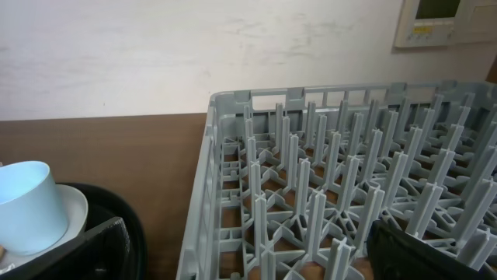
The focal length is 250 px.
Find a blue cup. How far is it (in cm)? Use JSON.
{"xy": [33, 215], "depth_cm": 25.4}
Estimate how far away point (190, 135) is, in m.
0.533
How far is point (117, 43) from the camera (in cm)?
55.2
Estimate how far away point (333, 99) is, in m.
0.556
